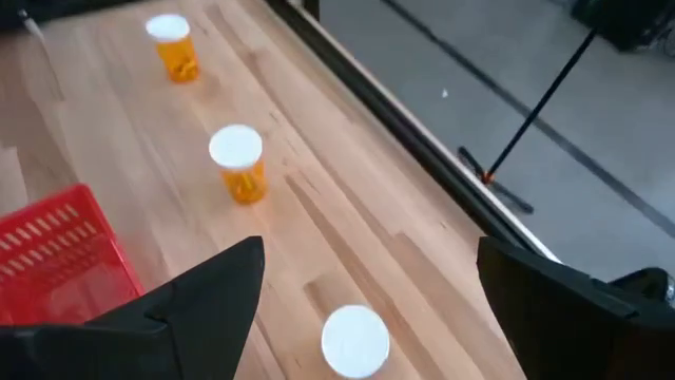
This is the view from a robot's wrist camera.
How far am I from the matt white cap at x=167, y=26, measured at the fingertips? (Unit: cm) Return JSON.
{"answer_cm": 40.8}
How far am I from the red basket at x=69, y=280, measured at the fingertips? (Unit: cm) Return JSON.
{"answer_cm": 31.1}
